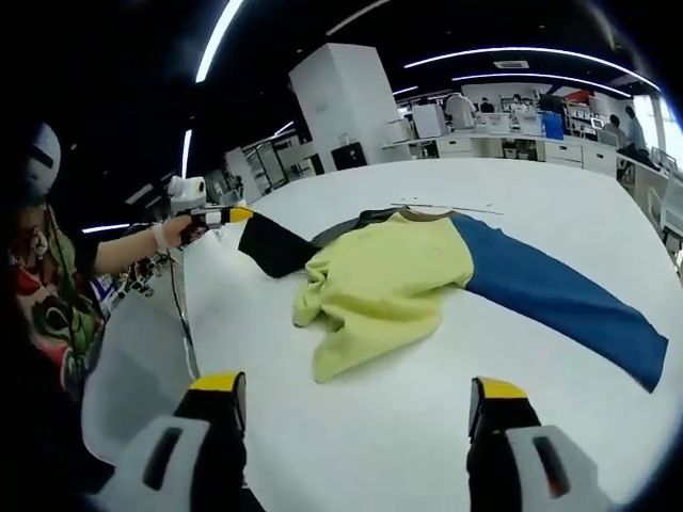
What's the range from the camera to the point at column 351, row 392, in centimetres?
approximately 19 cm
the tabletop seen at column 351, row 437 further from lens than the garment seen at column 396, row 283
no
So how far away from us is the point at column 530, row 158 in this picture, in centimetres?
approximately 293 cm
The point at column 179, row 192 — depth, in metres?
approximately 0.32 m
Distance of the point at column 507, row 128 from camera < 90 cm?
no
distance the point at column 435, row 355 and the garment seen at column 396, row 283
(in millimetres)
approximately 96 mm
